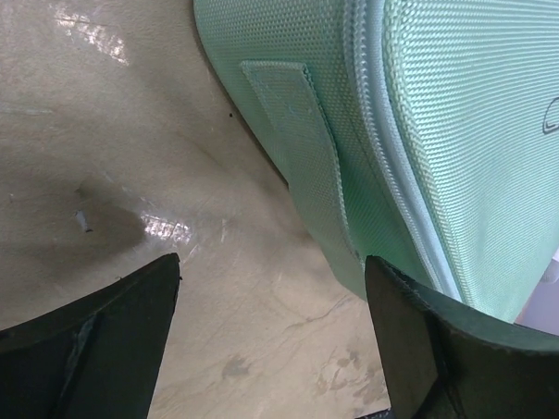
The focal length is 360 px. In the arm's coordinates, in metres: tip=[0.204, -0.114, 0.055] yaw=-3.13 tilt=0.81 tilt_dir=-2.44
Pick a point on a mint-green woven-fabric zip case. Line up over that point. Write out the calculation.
Mint-green woven-fabric zip case: pixel (409, 100)
Going straight down, the gripper lands at: (218, 224)
Gap right in the picture ~ 0.005 m
Gap up in the picture ~ 0.068 m
Picture right, in the arm's axes = (cos(yaw), sin(yaw)) = (cos(-3.13), sin(-3.13)) = (-1.000, -0.012)
Picture up, in the arm's axes = (-sin(yaw), cos(yaw)) = (0.012, -1.000)
Move = gap right * picture right + gap up * picture up = 0.005 * (-1.000, -0.012) + 0.068 * (0.012, -1.000) = (-0.004, -0.068) m
New position = tip + move = (0.204, -0.114) + (-0.004, -0.068) = (0.200, -0.182) m
Length of the move = sqrt((-0.004)**2 + (-0.068)**2) = 0.068 m
Lined up before the move (within 0.02 m)? 0.068 >= 0.02, so no
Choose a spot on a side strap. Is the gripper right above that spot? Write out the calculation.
Side strap: pixel (281, 85)
Going straight down, the gripper lands at: (218, 224)
Gap right in the picture ~ -0.005 m (as if seen from straight overhead; perspective puts the point's pixel right of the landing spot)
Gap up in the picture ~ 0.069 m
Picture right, in the arm's axes = (cos(yaw), sin(yaw)) = (cos(-3.13), sin(-3.13)) = (-1.000, -0.012)
Picture up, in the arm's axes = (-sin(yaw), cos(yaw)) = (0.012, -1.000)
Move = gap right * picture right + gap up * picture up = -0.005 * (-1.000, -0.012) + 0.069 * (0.012, -1.000) = (0.006, -0.069) m
New position = tip + move = (0.204, -0.114) + (0.006, -0.069) = (0.210, -0.183) m
Length of the move = sqrt(0.006**2 + (-0.069)**2) = 0.069 m
Lined up (within 0.02 m)? 0.069 >= 0.02, so no
